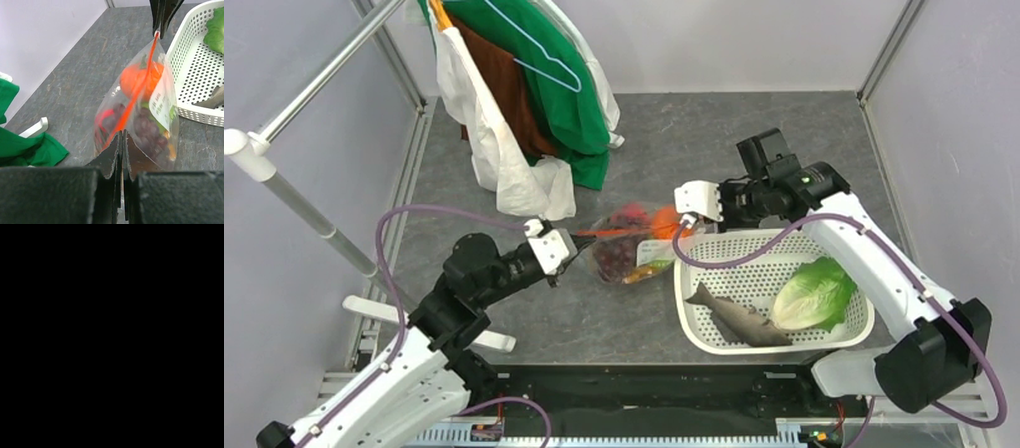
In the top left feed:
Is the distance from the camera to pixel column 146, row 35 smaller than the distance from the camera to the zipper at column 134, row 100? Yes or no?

No

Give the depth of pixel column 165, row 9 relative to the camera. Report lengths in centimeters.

25.5 cm

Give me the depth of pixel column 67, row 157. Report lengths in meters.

0.468 m

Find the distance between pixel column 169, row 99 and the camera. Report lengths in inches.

11.2 in

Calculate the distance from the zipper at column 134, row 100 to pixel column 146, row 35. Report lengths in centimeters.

47.7 cm

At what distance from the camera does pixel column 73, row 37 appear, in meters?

0.786 m

